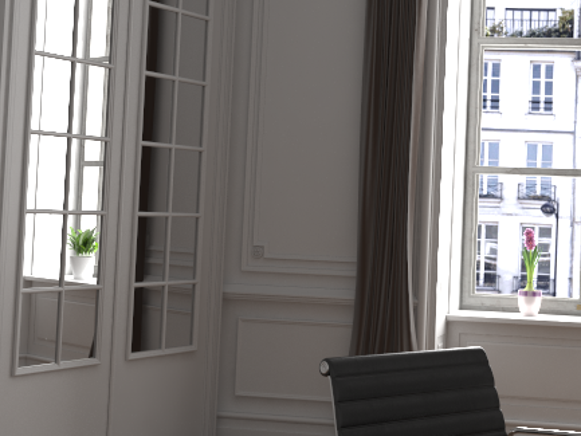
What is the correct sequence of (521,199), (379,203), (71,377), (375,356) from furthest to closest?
(521,199) > (379,203) > (71,377) > (375,356)

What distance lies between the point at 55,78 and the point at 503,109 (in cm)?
496

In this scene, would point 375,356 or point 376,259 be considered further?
point 376,259

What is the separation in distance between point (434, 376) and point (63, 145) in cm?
304

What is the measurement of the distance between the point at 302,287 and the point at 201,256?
0.54 m

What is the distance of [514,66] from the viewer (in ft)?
30.7

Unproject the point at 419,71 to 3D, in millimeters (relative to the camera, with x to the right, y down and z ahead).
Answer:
(647, -738, 5931)

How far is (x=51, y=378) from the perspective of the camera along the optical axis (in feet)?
17.4

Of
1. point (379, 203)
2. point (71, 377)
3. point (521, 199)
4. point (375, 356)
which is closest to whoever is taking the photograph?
point (375, 356)

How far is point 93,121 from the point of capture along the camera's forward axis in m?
5.44

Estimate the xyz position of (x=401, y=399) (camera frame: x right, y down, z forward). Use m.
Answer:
(0.24, 0.39, 2.55)

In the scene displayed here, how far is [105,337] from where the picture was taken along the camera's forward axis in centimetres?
557

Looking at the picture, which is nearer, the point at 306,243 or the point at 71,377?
the point at 71,377

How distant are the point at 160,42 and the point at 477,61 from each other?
1862mm

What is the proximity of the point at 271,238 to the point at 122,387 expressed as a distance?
1123 millimetres

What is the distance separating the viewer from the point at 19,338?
513cm

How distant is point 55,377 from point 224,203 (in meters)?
1.37

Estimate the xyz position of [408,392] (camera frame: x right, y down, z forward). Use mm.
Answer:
(255, 375, 2565)

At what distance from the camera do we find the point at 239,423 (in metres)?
6.30

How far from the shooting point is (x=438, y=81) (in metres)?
6.00

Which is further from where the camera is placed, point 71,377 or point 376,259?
point 376,259

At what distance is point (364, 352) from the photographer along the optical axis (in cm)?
601

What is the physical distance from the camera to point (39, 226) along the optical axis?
5200 millimetres
